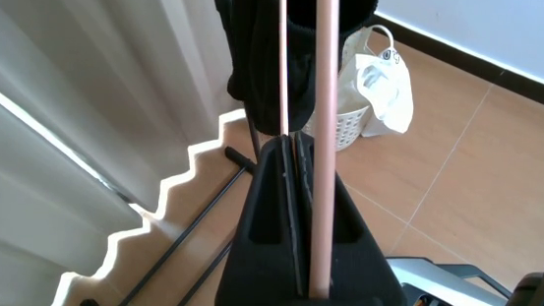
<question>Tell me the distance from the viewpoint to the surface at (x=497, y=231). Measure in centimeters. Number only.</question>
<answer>112.9</answer>
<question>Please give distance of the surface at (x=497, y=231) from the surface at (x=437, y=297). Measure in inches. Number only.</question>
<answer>18.4</answer>
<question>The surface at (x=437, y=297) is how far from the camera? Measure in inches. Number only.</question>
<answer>33.3</answer>
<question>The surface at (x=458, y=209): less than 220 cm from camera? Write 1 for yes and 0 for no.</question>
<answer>1</answer>
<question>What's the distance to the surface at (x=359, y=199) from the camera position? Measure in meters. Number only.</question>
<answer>1.224</answer>
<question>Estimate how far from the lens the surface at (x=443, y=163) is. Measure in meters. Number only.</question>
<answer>1.271</answer>
